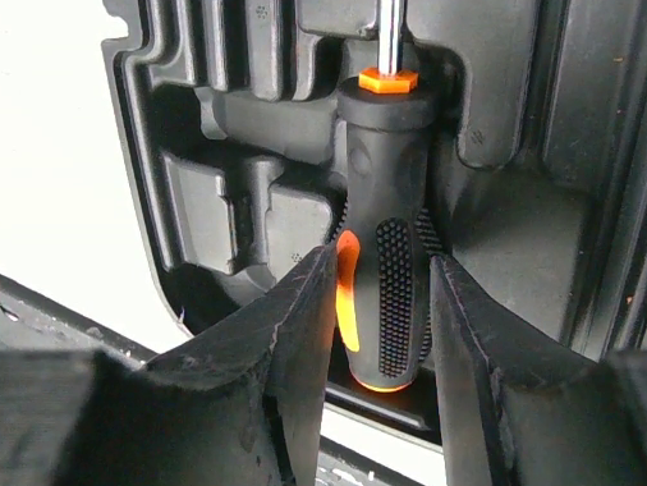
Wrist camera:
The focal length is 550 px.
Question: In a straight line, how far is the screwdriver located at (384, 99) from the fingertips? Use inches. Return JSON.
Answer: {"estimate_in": 1.8}

